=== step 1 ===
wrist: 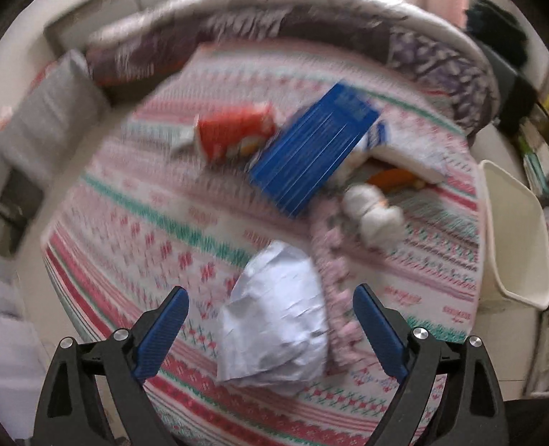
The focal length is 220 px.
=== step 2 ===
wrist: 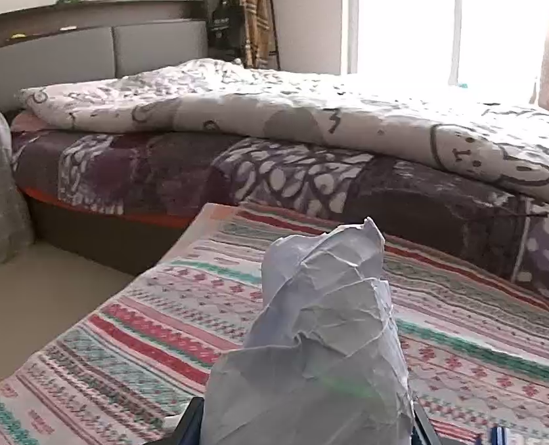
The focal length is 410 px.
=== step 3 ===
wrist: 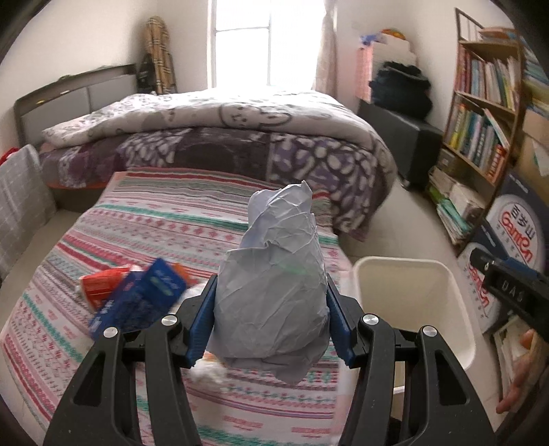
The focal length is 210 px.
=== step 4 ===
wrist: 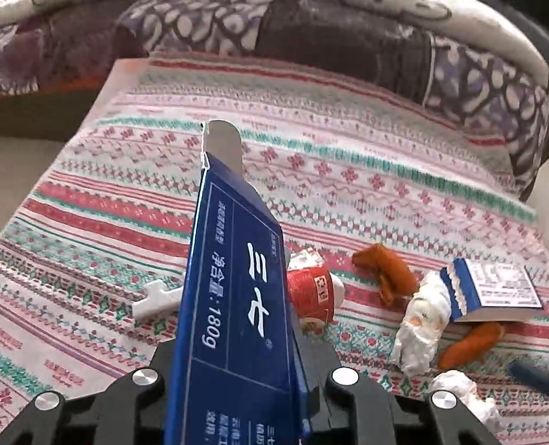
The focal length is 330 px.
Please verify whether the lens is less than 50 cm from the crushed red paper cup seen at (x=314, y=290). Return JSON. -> {"estimate": true}
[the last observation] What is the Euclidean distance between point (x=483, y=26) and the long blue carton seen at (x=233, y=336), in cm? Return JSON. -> {"estimate_cm": 62.0}
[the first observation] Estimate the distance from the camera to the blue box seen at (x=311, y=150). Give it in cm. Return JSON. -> {"estimate_cm": 18.7}
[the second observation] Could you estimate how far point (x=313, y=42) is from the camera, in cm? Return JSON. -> {"estimate_cm": 264.3}
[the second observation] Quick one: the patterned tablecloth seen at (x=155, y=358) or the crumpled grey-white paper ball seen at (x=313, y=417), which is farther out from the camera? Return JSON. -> {"estimate": "patterned tablecloth"}
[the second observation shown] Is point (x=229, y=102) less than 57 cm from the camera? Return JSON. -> {"estimate": false}
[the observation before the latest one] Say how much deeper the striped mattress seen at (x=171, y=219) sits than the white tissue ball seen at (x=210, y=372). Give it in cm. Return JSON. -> {"estimate_cm": 21.0}
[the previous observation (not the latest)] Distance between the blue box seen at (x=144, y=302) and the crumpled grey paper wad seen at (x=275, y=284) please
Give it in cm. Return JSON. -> {"estimate_cm": 19.5}
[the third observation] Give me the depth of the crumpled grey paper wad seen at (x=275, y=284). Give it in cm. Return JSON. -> {"estimate_cm": 8.9}
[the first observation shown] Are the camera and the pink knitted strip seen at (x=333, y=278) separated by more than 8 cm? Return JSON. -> {"estimate": true}
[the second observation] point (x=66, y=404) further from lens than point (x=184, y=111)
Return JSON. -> {"estimate": false}
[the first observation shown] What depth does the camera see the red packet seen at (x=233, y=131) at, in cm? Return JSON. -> {"estimate_cm": 21.4}
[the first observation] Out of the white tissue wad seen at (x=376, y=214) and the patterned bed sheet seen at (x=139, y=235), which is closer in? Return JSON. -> {"estimate": "white tissue wad"}
